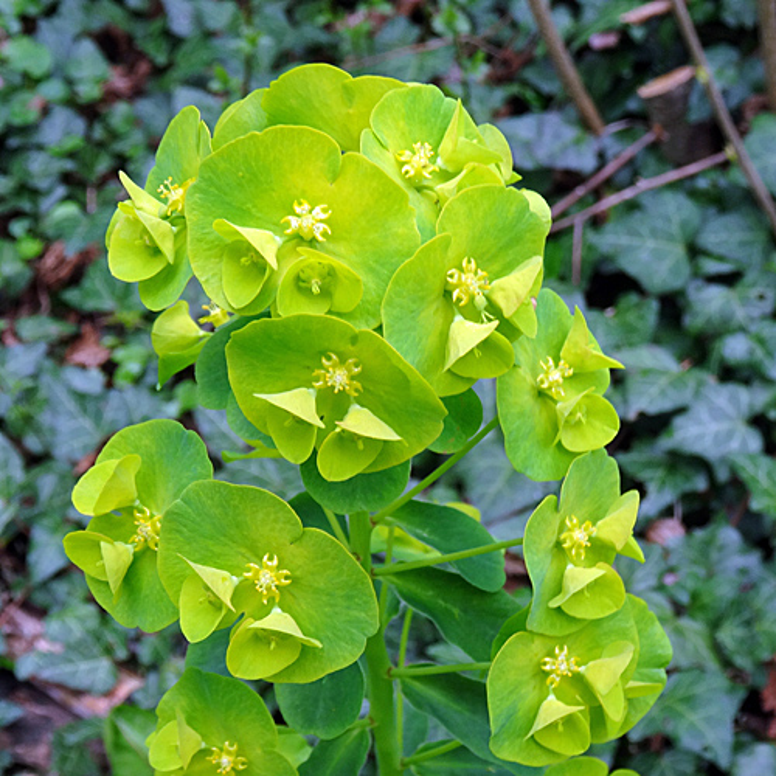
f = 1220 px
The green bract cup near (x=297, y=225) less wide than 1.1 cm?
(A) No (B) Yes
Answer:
(A)
